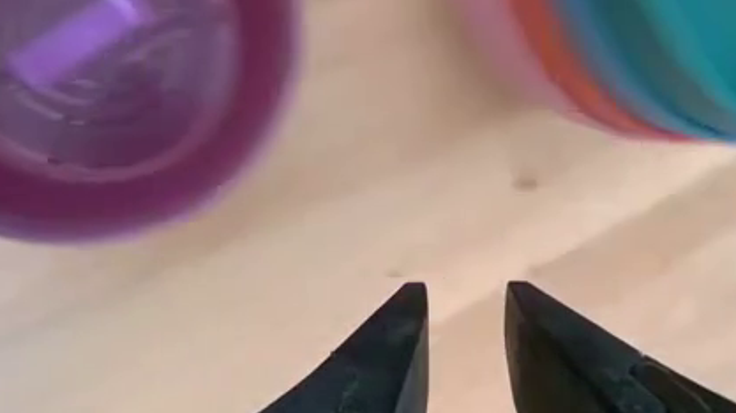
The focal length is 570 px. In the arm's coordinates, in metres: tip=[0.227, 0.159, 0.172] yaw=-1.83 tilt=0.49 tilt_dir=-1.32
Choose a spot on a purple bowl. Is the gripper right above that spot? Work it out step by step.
Purple bowl: at (71, 52)
Where the gripper would land: (284, 207)
Gap right in the image ≈ -0.076 m
Gap up in the image ≈ 0.059 m
Image right, in the arm's axes = (cos(yaw), sin(yaw)) = (cos(-1.83), sin(-1.83)) = (-0.256, -0.967)
Image up, in the arm's axes = (-sin(yaw), cos(yaw)) = (0.967, -0.256)
Move = gap right · image right + gap up · image up = -0.076 · (-0.256, -0.967) + 0.059 · (0.967, -0.256) = (0.077, 0.058) m
New position = tip + move = (0.227, 0.159) + (0.077, 0.058) = (0.304, 0.217) m
Length of the move = √(0.077² + 0.058²) = 0.096 m
Lined up (within 0.02 m)? 0.096 ≥ 0.02, so no
